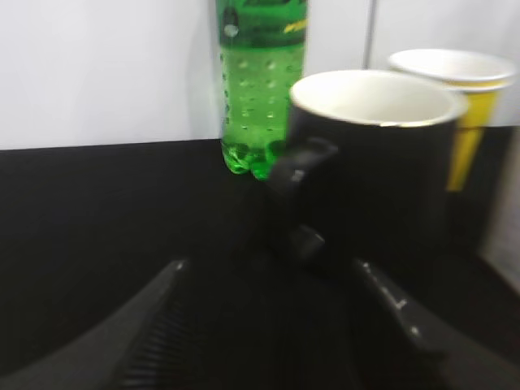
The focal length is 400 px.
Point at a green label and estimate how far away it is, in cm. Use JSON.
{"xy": [249, 23], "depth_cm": 22.8}
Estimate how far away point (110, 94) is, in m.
0.301
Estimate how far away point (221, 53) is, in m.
0.247
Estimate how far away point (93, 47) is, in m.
0.284
